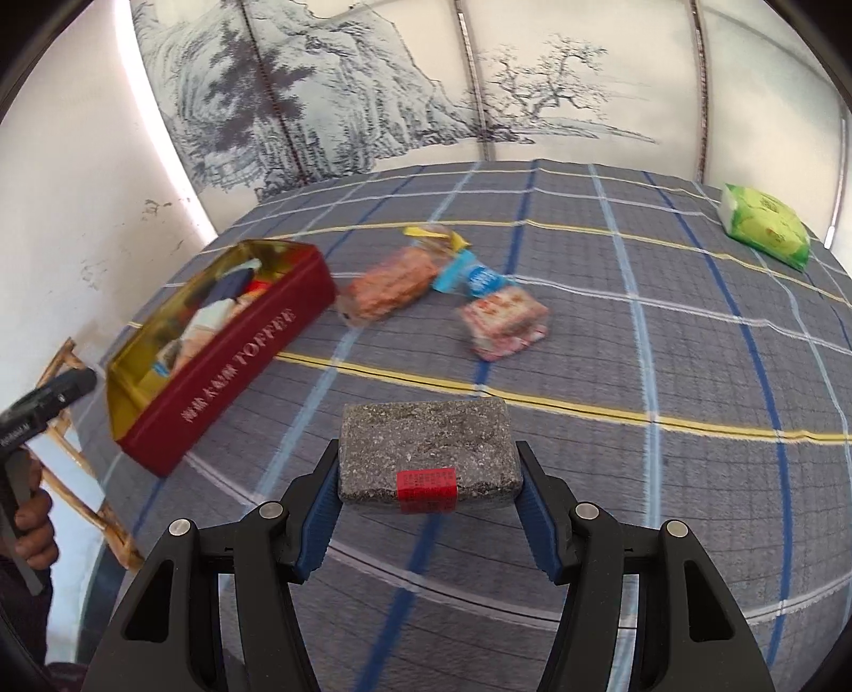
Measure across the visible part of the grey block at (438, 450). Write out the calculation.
Physical size ≈ 5.6 cm
Edge pixels: (338, 456), (514, 446)
Size in the image = √((514 - 338)² + (456 - 446)²) = 176 px
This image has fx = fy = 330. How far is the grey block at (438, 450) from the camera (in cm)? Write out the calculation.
Distance = focal length · physical size / size in the image = 330 · 5.6 / 176 = 10.5 cm
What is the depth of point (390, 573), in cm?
12.5
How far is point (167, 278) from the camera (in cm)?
87.7
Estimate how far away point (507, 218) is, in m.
0.33
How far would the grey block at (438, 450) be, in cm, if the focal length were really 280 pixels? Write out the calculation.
Distance = focal length · physical size / size in the image = 280 · 5.6 / 176 = 8.9 cm
